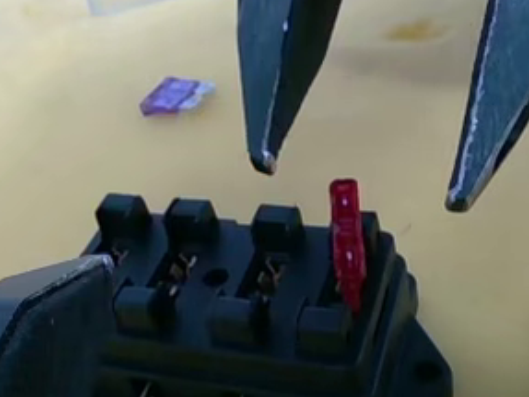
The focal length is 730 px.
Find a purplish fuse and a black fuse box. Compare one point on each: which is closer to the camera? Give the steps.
Purplish fuse: pixel (176, 96), depth: about 24.0 cm
Black fuse box: pixel (257, 335), depth: about 12.5 cm
Compare the depths: 12.5 < 24.0
Answer: black fuse box
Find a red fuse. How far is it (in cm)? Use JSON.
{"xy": [347, 242], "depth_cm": 12.0}
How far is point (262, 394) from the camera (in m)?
0.126
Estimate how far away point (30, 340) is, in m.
0.072
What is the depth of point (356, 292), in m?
0.125
